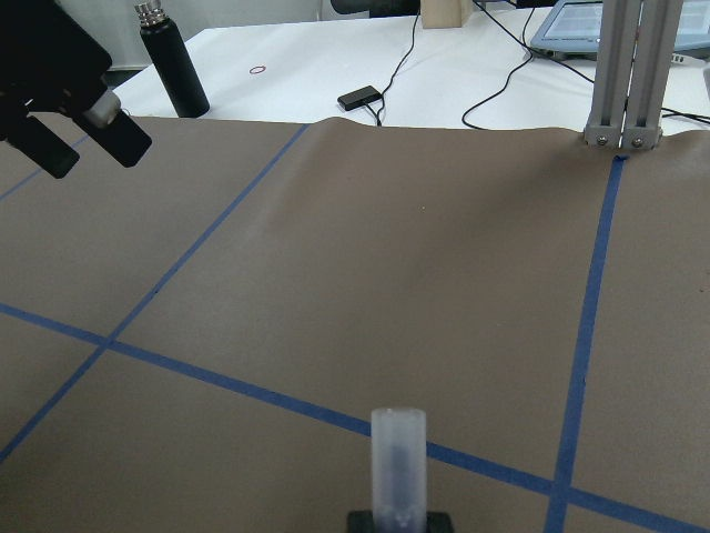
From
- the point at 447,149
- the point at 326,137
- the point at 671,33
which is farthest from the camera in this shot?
the point at 326,137

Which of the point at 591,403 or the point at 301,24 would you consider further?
the point at 301,24

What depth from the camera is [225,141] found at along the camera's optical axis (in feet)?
2.409

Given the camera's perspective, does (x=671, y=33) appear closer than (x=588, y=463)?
No

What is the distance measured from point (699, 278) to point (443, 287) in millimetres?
197

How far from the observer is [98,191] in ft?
2.318

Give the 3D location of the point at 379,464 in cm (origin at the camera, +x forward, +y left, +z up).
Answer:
(15.6, -0.8, -6.1)

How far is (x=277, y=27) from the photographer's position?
140.6 centimetres

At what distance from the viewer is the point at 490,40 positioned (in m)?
1.054

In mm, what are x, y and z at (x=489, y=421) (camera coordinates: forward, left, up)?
(347, -91, -106)

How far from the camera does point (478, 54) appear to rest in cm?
101.4

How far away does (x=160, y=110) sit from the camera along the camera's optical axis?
3.679ft

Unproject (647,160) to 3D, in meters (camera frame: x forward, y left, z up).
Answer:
(0.507, -0.290, 0.103)

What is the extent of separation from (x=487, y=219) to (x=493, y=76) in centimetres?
55.3

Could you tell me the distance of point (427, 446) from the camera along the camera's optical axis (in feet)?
1.127

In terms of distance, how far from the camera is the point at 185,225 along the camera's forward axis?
23.60 inches

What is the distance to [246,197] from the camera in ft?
2.026

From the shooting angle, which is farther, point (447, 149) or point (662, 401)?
point (447, 149)

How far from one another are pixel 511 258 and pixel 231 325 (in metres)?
0.259

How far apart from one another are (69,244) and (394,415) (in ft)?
1.939

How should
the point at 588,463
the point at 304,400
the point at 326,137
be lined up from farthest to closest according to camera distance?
the point at 326,137 > the point at 304,400 > the point at 588,463

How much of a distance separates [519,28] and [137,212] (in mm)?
865

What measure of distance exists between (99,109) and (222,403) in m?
0.235
